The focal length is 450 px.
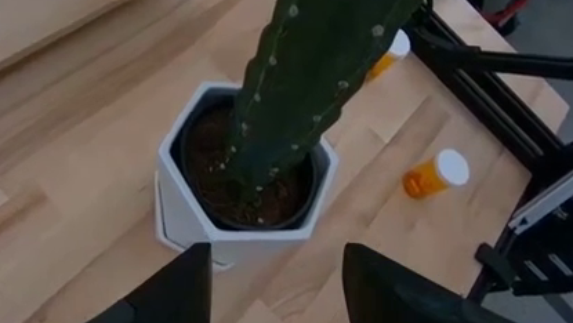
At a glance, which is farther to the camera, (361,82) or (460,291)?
(460,291)

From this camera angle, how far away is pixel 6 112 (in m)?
0.409

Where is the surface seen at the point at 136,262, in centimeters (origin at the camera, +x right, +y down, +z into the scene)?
(-14.4, 9.7, 41.0)

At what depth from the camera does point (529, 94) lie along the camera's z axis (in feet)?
2.536

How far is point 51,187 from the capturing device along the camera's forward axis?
0.402m

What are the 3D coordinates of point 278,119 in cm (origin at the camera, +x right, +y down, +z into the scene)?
(-0.6, -2.4, 26.0)

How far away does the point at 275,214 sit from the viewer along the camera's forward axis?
1.139 feet

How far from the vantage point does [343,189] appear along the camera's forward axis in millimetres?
545

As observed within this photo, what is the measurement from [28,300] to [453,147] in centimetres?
56.1

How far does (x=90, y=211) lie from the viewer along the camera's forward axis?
40.9 centimetres

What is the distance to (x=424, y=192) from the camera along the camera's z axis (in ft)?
1.867

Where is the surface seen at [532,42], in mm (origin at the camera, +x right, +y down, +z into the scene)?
(1282, -623, 2516)

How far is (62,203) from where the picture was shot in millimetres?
401

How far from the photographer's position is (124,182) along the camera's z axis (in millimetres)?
434

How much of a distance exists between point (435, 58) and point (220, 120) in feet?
1.424

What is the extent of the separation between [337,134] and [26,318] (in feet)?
1.299

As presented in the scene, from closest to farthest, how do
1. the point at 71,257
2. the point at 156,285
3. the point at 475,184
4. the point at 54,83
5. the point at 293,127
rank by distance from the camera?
the point at 156,285 → the point at 293,127 → the point at 71,257 → the point at 54,83 → the point at 475,184

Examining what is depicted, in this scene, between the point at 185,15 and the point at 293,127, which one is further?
the point at 185,15

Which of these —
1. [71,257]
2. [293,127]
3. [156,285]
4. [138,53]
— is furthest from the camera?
[138,53]

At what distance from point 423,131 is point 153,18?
0.384 meters

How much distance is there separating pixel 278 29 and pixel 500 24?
7.916 ft

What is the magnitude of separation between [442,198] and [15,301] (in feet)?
1.673

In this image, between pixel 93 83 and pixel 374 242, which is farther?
pixel 374 242
